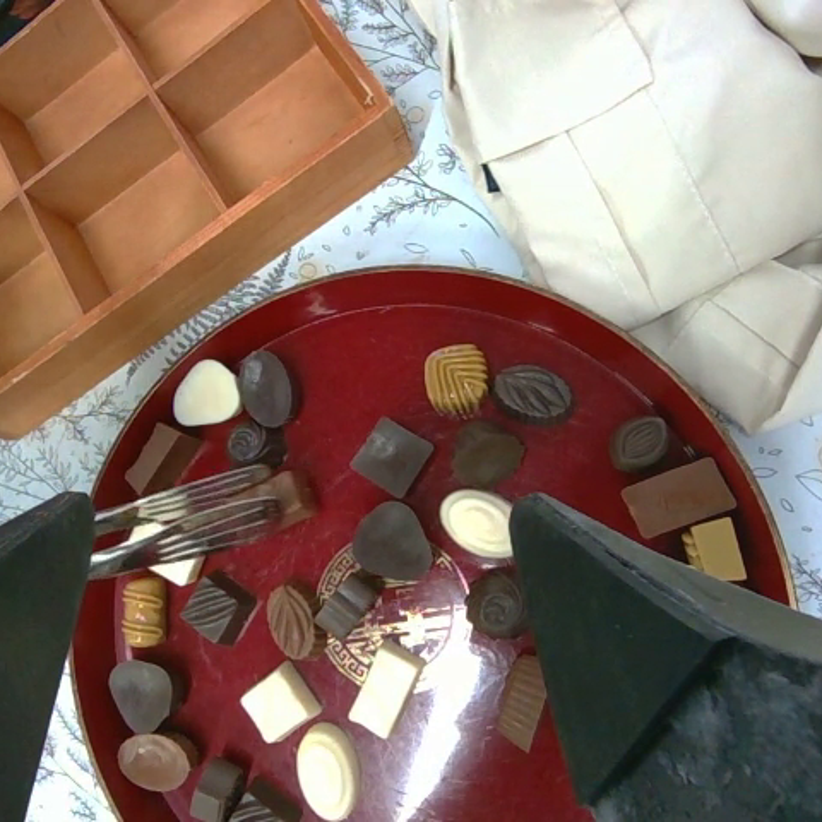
(1) Right or left: which way would the wooden box located at column 168, row 129 need to move to be horizontally centred in the frame?
Solution: right
(2) On the screen, which way vertically is the wooden box located at column 168, row 129 from the round red plate located at column 355, row 326? Up or down?
Solution: up
(3) Relative to the wooden box located at column 168, row 129, is the cream cloth located at column 749, row 154 on the left or the right in the image?
Solution: right
(4) Looking across the image horizontally, which side of the round red plate located at column 355, row 326 are the gripper fingers on?
Solution: left
(5) gripper goes 0.4 metres forward, fingertips past the cream cloth located at column 749, row 154?
Solution: yes
